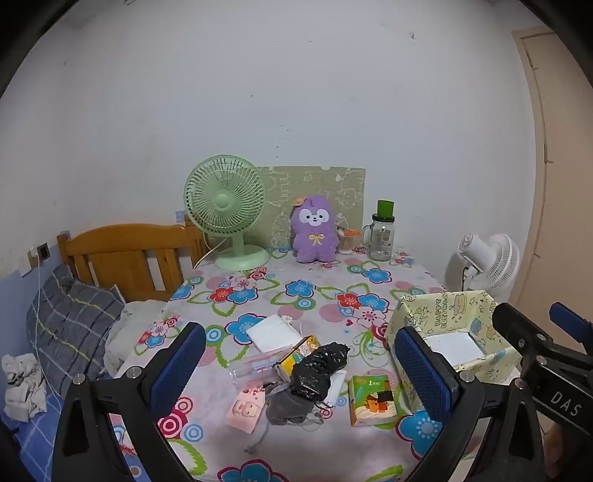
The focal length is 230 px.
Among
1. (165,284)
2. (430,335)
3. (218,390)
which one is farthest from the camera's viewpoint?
(165,284)

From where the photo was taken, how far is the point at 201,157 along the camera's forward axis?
0.681 meters

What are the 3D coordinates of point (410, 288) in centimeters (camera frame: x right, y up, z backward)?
(28.6, -7.4, -53.6)

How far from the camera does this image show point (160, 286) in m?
0.847

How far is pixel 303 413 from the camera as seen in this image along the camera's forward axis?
0.745ft

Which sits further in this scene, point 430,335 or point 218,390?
point 430,335

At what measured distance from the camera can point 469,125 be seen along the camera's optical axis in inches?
24.90

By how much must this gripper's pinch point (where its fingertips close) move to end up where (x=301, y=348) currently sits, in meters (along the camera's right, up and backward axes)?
(0.003, -0.090, -0.173)

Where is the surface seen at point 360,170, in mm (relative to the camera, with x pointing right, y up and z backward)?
(210, 305, -725)

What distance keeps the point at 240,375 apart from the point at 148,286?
797 millimetres

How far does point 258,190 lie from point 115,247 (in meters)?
0.723

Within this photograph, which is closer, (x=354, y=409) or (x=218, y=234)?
(x=354, y=409)

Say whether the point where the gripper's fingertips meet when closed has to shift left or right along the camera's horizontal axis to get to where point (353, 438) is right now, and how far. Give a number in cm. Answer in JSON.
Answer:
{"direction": "right", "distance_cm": 6.5}

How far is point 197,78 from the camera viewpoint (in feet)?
1.832

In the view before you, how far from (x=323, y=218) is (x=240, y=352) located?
476 millimetres

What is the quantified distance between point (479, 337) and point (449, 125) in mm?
800

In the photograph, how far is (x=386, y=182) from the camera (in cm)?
74.1

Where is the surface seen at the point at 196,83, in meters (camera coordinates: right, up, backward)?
(-0.361, 0.621, -0.567)

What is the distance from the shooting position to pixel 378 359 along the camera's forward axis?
0.332 metres

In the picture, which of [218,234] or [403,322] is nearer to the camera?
[403,322]

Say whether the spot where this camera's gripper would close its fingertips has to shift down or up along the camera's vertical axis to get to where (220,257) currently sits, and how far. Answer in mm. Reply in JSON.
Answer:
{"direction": "up", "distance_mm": 40}

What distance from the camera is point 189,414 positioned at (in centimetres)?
23.1

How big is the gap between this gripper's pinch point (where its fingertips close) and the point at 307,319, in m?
0.319

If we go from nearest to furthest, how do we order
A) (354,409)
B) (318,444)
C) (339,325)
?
(318,444)
(354,409)
(339,325)

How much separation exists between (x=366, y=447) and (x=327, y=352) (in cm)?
14.3

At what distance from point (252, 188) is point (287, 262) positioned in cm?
25.5

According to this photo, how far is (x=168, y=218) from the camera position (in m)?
0.753
